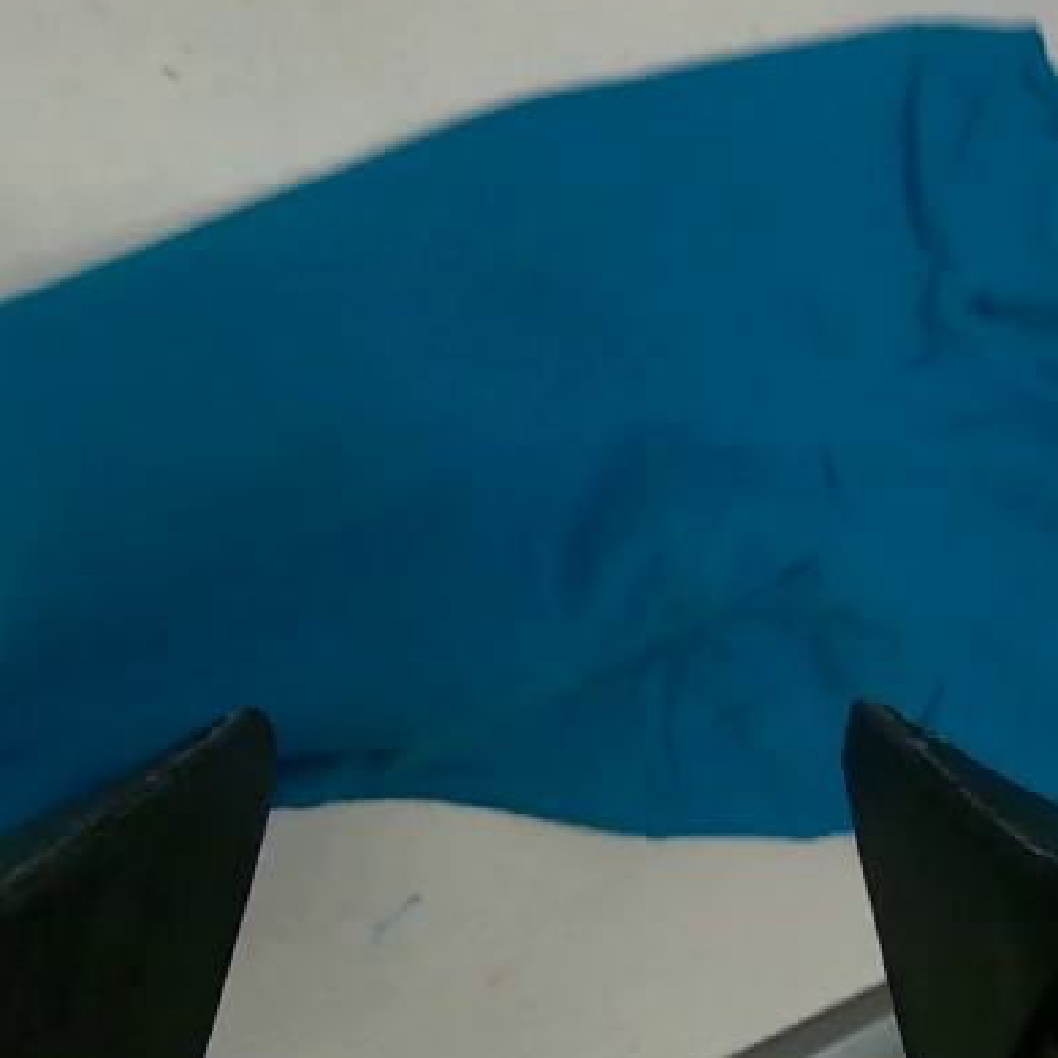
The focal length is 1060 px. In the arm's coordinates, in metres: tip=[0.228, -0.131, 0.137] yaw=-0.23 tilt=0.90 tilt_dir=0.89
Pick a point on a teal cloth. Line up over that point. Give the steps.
Teal cloth: at (617, 429)
Spot straight below the gripper: (337, 614)
Gap right in the image ≈ 0.079 m
Gap up in the image ≈ 0.046 m
Image right, in the arm's axes = (cos(yaw), sin(yaw)) = (cos(-0.23), sin(-0.23)) = (0.974, -0.228)
Image up, in the arm's axes = (-sin(yaw), cos(yaw)) = (0.228, 0.974)
Move = gap right · image right + gap up · image up = 0.079 · (0.974, -0.228) + 0.046 · (0.228, 0.974) = (0.087, 0.027) m
Target = tip + move = (0.228, -0.131) + (0.087, 0.027) = (0.315, -0.104) m
Distance to move = √(0.087² + 0.027²) = 0.091 m
Lined up to begin with (within 0.02 m)? 0.091 ≥ 0.02, so no
